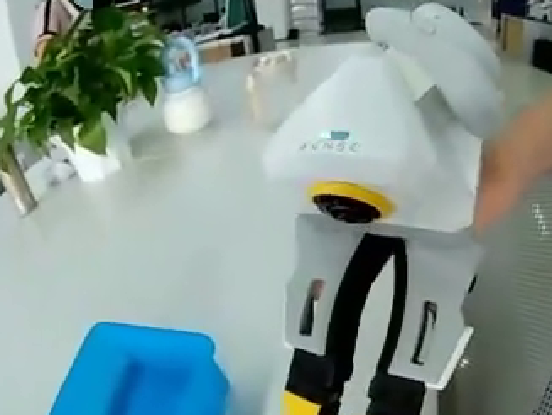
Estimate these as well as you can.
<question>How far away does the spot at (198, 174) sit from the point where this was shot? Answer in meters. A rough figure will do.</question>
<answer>Estimated at 0.58 m.</answer>
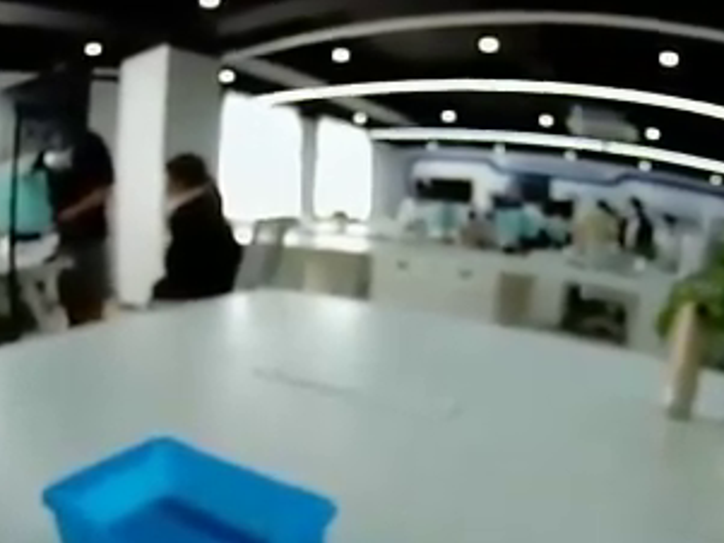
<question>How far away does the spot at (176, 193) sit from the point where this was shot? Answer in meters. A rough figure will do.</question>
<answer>Estimated at 1.94 m.</answer>
